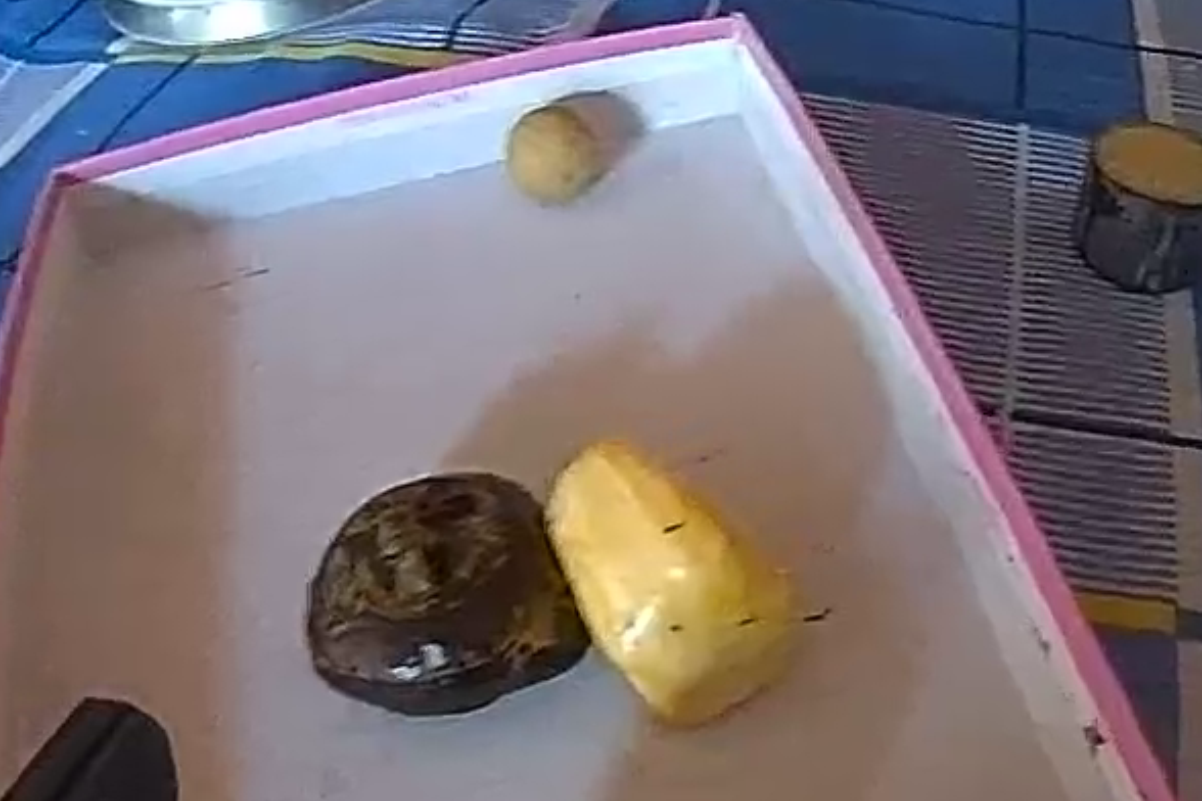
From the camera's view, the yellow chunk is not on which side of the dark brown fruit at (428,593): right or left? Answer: left
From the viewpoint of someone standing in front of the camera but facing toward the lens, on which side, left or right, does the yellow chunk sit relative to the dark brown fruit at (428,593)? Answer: left
